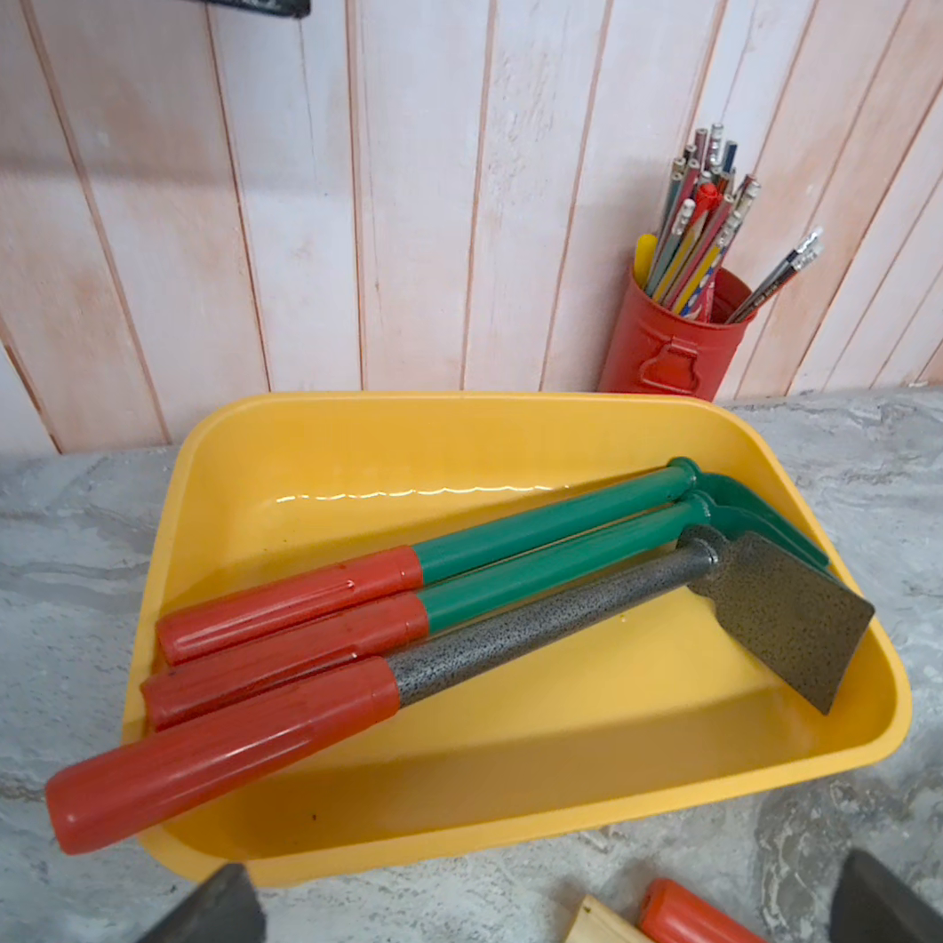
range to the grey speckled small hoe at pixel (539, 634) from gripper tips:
20.0 cm.
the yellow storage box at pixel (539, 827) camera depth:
22.3 cm.
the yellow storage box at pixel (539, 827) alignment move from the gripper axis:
Left: 0.2 cm, then down: 10.2 cm.
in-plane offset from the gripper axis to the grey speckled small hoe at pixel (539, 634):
Left: 0.3 cm, then down: 8.3 cm.
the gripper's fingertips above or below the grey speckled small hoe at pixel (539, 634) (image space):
Below.
